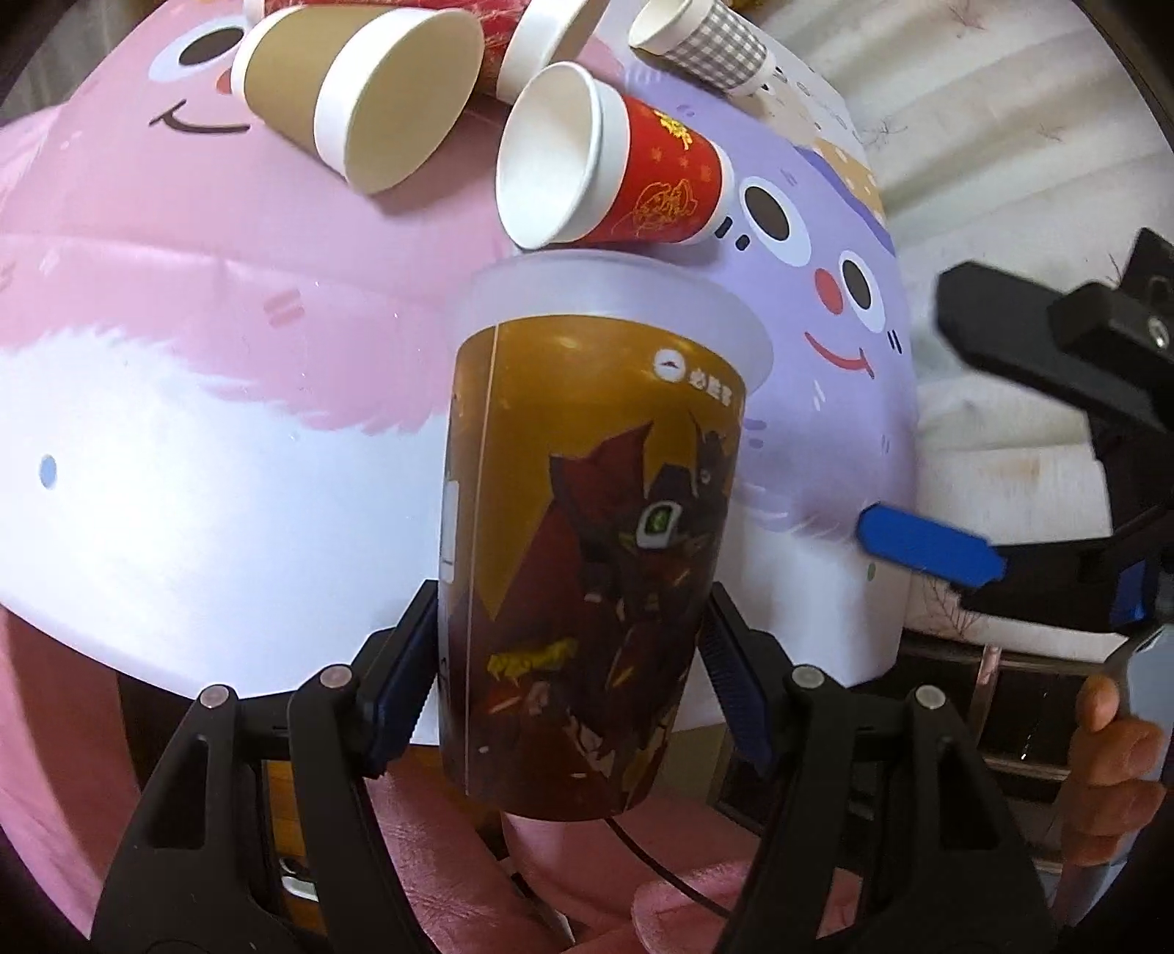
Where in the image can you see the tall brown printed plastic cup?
(587, 536)
